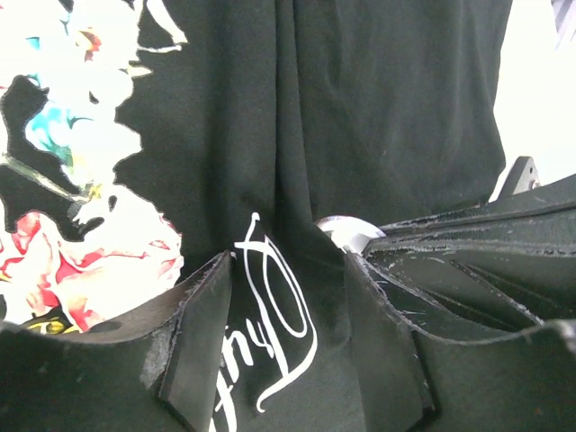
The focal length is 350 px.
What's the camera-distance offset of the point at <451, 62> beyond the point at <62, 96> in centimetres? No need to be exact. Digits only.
11
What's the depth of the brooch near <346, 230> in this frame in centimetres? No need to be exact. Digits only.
15
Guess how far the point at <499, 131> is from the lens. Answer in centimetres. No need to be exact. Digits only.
29
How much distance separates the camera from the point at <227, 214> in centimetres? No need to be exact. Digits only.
15
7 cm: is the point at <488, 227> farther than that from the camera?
yes
